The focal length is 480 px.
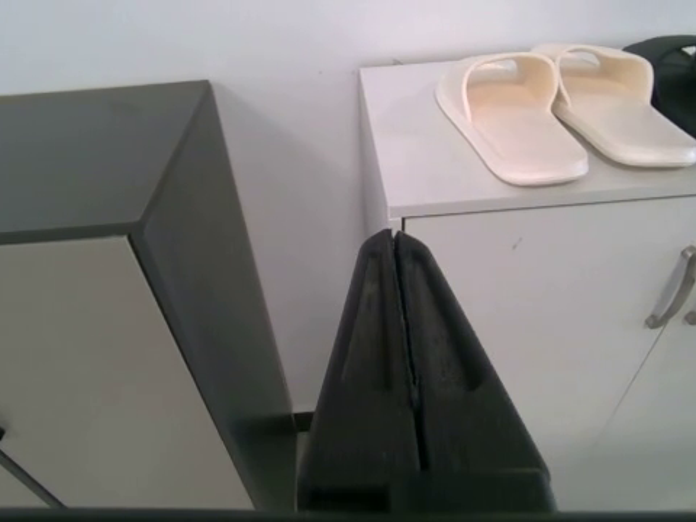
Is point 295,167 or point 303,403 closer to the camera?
point 295,167

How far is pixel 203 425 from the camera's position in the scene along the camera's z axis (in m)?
0.542

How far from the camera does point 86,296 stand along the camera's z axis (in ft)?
1.337

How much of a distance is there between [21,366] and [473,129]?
1.594ft

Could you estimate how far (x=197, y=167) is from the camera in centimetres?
54.1

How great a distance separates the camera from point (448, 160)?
16.26 inches

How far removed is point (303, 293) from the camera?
83.1 cm

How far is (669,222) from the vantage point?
37.4cm

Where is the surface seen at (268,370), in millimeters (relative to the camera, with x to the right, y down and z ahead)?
(-137, 191, 825)

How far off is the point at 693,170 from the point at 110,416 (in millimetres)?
612

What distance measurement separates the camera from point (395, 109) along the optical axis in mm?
514

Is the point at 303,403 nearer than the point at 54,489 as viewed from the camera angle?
No

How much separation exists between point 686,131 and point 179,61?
1.932 ft

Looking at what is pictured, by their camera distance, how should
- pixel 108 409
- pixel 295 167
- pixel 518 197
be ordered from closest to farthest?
pixel 518 197 → pixel 108 409 → pixel 295 167

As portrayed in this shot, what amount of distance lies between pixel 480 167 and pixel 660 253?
0.554ft

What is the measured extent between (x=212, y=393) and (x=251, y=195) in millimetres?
333

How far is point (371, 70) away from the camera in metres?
0.626

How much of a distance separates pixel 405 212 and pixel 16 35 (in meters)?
0.580

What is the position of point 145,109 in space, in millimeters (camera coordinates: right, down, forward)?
(-242, -182, 573)

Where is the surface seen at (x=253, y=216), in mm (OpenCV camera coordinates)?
(-153, -71, 772)

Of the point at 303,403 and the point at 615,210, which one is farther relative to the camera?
the point at 303,403

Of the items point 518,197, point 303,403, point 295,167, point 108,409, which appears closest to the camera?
point 518,197

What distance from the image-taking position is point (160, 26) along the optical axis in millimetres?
605
